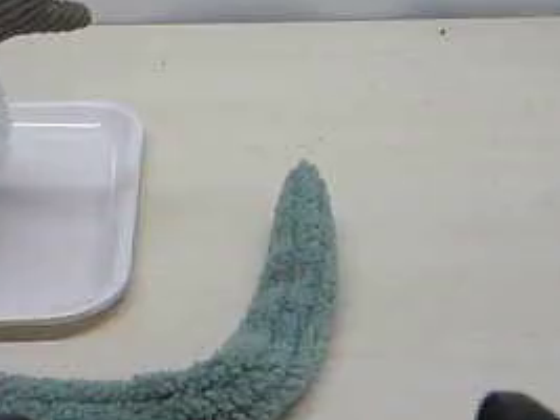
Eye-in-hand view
- the spot at pixel (376, 305) z distance from camera: 44.2cm
- the spot at pixel (424, 80) vs the spot at pixel (550, 234) farther: the spot at pixel (424, 80)
- excess range of the spot at pixel (128, 17) relative to the spot at pixel (170, 316): 27.9cm
- proximity winner the spot at pixel (468, 404) vs the spot at pixel (544, 225): the spot at pixel (468, 404)
